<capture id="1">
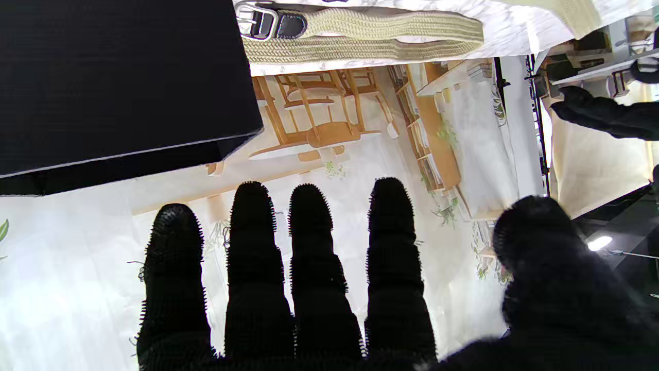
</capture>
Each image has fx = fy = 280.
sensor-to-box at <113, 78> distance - 111 mm
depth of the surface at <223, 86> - 133 mm
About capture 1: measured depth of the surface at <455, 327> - 909 mm
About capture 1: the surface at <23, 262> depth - 398 mm
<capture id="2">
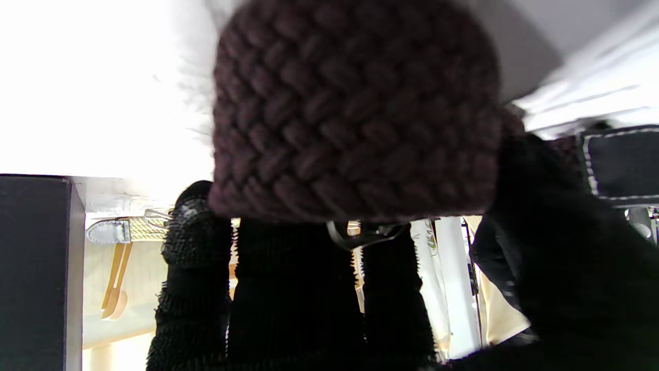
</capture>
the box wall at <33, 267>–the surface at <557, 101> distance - 217 mm
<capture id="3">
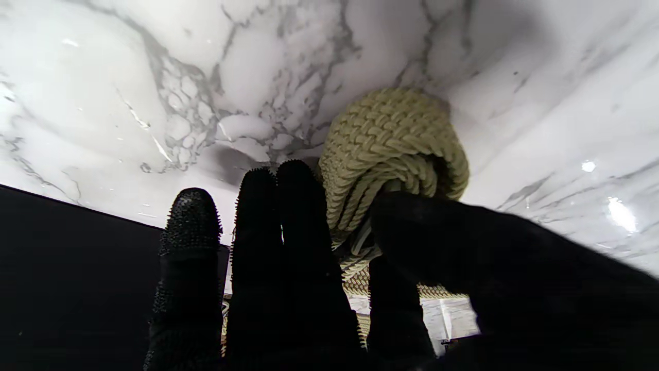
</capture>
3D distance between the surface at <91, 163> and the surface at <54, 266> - 61 mm
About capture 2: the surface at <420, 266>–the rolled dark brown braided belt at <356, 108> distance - 1349 mm
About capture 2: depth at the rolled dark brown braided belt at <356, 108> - 47 mm
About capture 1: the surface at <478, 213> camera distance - 1096 mm
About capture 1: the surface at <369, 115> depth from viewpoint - 817 mm
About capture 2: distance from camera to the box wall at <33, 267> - 116 mm
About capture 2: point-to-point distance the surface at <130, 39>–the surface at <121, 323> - 576 mm
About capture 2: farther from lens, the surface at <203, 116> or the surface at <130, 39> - The surface at <203, 116>
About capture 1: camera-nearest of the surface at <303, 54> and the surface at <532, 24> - The surface at <303, 54>
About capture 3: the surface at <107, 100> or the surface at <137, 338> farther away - The surface at <137, 338>
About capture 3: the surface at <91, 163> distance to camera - 132 mm
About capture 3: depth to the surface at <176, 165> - 135 mm
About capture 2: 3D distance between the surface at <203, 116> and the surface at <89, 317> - 543 mm
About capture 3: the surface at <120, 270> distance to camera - 162 mm
